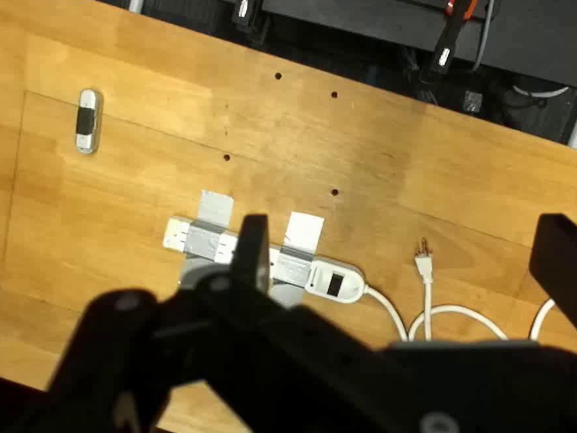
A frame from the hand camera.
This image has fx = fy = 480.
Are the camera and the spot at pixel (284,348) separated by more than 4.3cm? Yes
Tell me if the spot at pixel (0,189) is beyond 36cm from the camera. Yes
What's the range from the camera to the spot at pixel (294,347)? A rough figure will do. Depth: 9cm.
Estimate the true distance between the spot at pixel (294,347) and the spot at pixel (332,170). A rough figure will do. I get 59cm.
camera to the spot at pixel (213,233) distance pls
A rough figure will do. Roughly 69cm from the viewpoint.
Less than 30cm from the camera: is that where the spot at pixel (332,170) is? No
